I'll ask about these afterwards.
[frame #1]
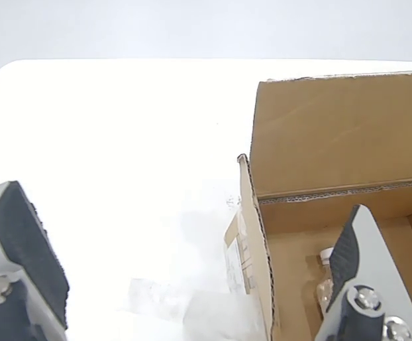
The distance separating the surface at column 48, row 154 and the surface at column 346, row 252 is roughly 48.9 cm.
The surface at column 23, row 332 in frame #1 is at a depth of 6.4 cm.
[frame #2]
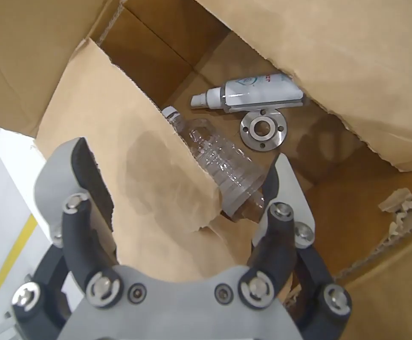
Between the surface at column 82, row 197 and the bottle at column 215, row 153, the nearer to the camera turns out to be the surface at column 82, row 197.
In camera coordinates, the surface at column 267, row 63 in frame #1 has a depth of 60.7 cm.
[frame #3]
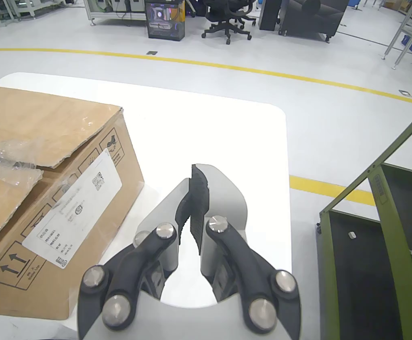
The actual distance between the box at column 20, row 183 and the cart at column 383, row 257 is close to 123.1 cm.
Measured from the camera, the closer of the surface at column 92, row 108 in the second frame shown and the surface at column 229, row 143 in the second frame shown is the surface at column 92, row 108 in the second frame shown.
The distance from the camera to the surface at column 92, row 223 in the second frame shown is 8.1 cm.
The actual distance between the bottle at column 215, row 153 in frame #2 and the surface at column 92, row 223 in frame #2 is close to 19.4 cm.
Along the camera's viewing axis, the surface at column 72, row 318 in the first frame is 39.7 cm out.
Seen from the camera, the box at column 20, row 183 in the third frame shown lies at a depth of 16.4 cm.
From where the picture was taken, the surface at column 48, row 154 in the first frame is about 49.2 cm away.
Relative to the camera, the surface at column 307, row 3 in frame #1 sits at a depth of 164.1 cm.
